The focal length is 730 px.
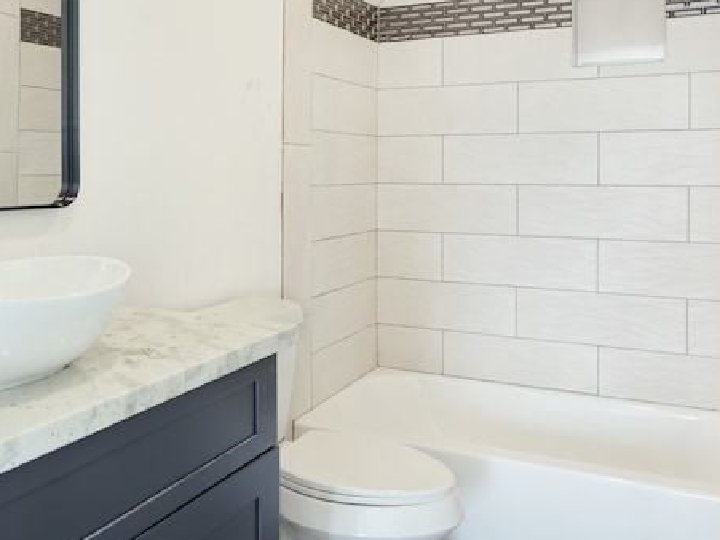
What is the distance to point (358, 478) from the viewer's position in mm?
2032

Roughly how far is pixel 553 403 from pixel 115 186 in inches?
78.0

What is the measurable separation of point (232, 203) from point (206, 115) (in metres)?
0.30

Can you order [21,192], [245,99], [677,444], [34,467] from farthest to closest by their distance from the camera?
1. [677,444]
2. [245,99]
3. [21,192]
4. [34,467]

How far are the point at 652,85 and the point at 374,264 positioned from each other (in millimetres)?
1347

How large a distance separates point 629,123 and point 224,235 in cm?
163

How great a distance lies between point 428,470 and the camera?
6.87 ft

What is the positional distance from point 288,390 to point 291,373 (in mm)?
52

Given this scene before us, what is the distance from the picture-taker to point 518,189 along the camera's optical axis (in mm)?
3035

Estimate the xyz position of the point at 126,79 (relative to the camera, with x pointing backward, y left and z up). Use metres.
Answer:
(-1.83, 0.60, 0.49)

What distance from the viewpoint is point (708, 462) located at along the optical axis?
2.76m

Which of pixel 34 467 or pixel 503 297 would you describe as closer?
pixel 34 467

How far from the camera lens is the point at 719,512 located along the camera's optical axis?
220cm

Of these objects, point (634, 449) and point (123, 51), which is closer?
point (123, 51)

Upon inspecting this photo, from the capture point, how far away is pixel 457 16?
3.08 meters

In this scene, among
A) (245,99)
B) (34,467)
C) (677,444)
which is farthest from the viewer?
(677,444)

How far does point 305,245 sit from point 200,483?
153 cm

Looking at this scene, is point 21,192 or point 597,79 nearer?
point 21,192

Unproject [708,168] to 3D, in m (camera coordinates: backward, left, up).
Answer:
(-2.75, -1.29, 0.38)

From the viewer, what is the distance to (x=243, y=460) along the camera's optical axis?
138cm

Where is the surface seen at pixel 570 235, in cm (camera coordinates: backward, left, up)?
(-297, -84, 14)

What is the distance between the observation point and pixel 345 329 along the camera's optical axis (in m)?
3.05

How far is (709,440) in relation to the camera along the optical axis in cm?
277
